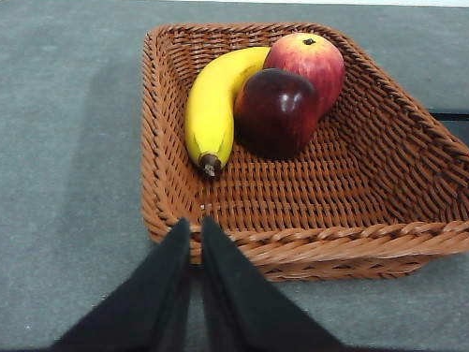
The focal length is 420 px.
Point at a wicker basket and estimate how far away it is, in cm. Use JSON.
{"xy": [383, 195], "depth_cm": 29.4}
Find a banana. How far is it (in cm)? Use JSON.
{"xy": [217, 85], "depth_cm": 34.2}
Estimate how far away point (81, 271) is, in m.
0.248
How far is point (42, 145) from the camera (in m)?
0.351
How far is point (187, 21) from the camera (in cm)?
62.7
